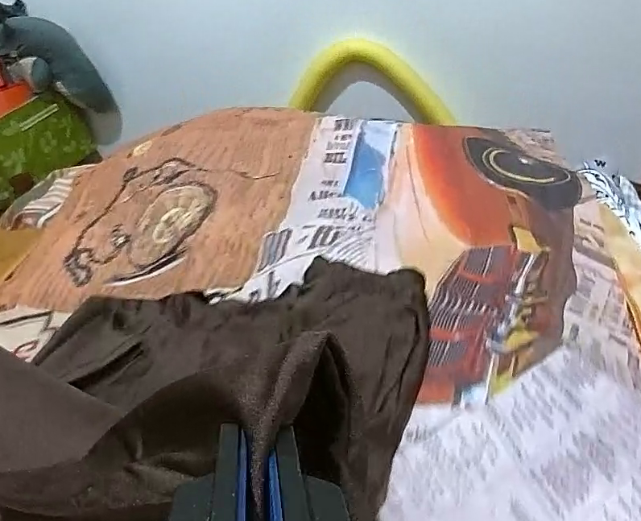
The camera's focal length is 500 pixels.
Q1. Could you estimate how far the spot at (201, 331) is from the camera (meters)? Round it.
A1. 0.36m

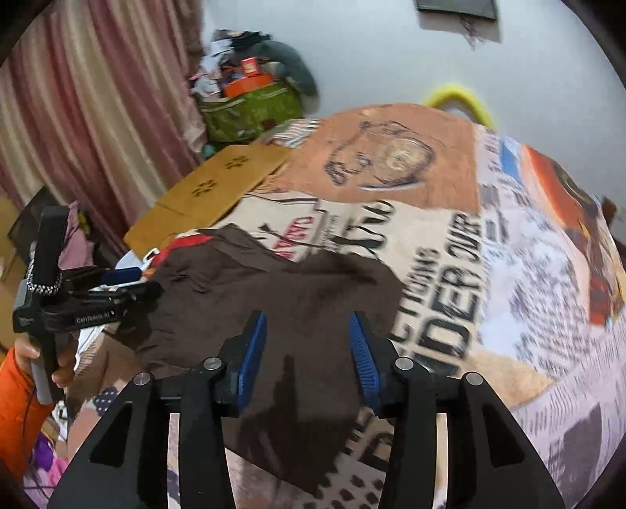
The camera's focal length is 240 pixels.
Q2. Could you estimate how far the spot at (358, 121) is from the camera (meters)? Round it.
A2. 0.51m

